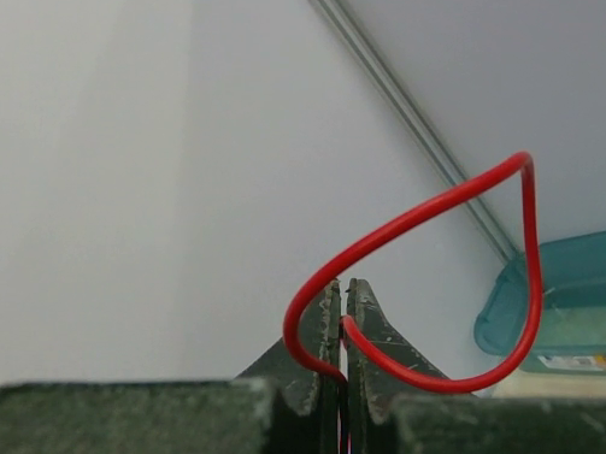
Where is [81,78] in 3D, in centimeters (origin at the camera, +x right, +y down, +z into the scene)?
(-24.6, -16.6, 60.0)

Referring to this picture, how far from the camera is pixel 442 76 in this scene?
79.3cm

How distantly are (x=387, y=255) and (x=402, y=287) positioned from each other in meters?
0.055

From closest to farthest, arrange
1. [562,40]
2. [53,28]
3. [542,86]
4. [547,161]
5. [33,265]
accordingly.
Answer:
[33,265] → [53,28] → [562,40] → [542,86] → [547,161]

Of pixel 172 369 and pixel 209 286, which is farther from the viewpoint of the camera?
pixel 209 286

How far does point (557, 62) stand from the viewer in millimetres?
669

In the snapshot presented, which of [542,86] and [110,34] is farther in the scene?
[542,86]

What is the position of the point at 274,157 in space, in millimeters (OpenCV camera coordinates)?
(-38, -95, 716)

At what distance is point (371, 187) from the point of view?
31.45 inches

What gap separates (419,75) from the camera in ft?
2.676

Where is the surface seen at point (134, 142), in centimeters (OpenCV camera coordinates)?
(-19.4, -9.8, 62.0)

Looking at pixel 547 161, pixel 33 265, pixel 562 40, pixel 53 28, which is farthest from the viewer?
pixel 547 161

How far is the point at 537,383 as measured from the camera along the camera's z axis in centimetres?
77.2

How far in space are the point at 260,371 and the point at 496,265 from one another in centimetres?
91.7

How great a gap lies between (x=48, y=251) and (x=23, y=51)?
0.708 ft

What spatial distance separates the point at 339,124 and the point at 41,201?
1.369 feet

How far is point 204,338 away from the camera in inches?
24.54

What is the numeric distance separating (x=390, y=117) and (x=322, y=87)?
0.137m

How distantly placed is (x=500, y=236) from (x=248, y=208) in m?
0.492

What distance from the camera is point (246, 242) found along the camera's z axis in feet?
2.208

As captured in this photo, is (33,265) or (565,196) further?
(565,196)

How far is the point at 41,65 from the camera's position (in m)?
0.582

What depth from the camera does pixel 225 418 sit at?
0.108ft
